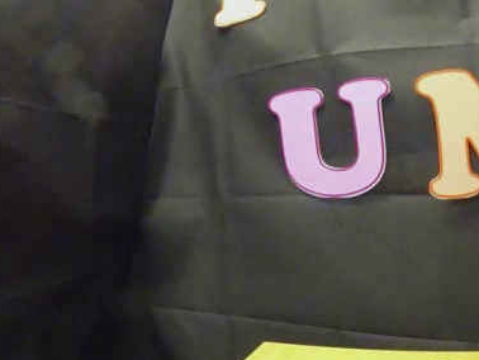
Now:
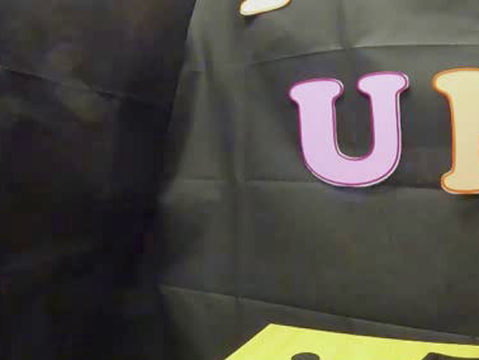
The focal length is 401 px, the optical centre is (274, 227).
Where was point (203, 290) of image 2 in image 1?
[194, 311]
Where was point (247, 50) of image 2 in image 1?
[224, 62]
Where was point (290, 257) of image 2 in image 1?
[281, 272]
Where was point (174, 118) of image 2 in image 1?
[153, 136]
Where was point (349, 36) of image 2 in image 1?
[326, 42]
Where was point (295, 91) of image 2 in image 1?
[275, 103]
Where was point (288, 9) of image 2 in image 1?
[263, 18]
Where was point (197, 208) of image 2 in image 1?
[182, 228]
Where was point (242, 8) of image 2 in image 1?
[216, 19]
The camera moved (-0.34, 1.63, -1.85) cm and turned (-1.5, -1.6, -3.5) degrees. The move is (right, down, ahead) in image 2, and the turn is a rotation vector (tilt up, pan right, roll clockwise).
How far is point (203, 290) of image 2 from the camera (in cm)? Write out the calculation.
Match in image 1: (194, 311)
Lens distortion: too large to triangulate
Depth by eye ≈ 108.7 cm
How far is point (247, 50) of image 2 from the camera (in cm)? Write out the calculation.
Match in image 1: (224, 62)
Lens distortion: too large to triangulate
Depth by eye ≈ 100.9 cm
